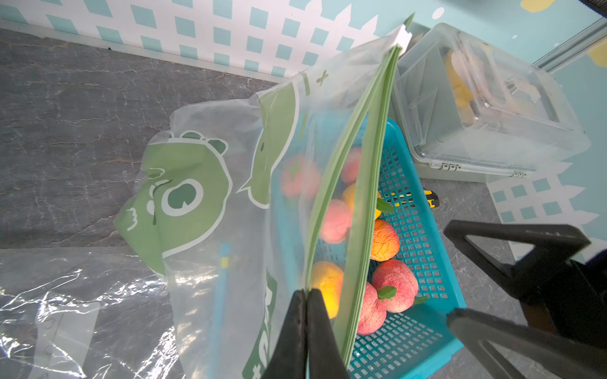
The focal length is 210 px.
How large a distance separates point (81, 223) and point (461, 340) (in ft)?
1.32

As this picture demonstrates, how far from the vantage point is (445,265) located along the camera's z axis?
33.4cm

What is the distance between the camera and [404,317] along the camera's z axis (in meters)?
0.35

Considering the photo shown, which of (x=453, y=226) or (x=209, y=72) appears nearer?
(x=453, y=226)

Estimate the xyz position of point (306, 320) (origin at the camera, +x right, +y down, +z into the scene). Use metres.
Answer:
(0.000, 0.049, 0.080)

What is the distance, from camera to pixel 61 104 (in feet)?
0.98

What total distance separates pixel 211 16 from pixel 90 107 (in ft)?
0.76

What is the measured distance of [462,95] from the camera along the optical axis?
1.125 ft

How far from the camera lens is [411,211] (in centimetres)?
38.0

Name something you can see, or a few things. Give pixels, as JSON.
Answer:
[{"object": "zip-top bag", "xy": [229, 196]}]

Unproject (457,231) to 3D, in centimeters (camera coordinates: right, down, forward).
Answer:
(12.7, 3.8, 17.8)

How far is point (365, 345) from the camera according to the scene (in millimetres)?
305

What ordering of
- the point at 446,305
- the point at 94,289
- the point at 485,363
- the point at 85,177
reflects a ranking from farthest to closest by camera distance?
1. the point at 446,305
2. the point at 85,177
3. the point at 94,289
4. the point at 485,363

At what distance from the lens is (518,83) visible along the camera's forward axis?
416 millimetres

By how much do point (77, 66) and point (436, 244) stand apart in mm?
618

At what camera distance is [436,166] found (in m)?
0.40

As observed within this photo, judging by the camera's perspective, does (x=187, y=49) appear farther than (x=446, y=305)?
Yes

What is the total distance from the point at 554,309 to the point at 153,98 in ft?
1.73
